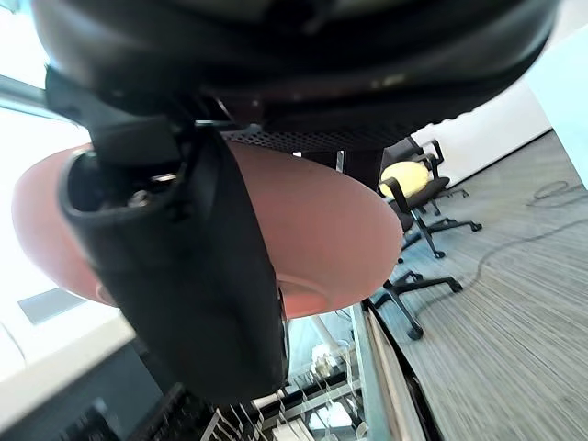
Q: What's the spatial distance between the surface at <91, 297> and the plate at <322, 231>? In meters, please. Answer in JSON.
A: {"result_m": 0.069}
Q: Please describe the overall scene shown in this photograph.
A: The photograph shows a tilted, close view of a black gripper at a pink, rounded dish in a bright indoor room. Black wheeled chairs, one with a yellow cushion-like object, stand on a grey floor in the background. A wire rack holding several items is visible towards the bottom.
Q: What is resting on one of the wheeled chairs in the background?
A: A yellow, cushion-like object is on the chair.
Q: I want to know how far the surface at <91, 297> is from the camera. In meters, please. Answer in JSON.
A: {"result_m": 0.080}
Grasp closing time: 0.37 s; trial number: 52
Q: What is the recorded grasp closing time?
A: 0.37 s
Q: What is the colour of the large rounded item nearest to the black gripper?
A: Pink
